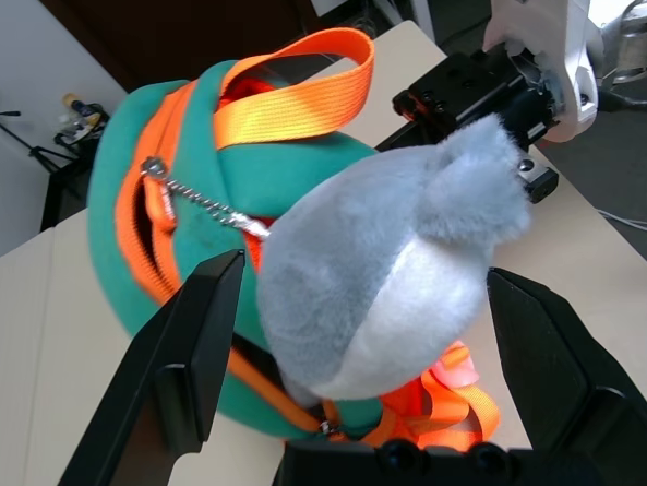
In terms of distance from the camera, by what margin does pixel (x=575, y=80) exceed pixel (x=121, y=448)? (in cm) Roughly 13 centimeters
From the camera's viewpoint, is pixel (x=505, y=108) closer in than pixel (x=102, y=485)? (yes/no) No
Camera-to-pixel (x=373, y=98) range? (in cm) Roughly 56 centimeters
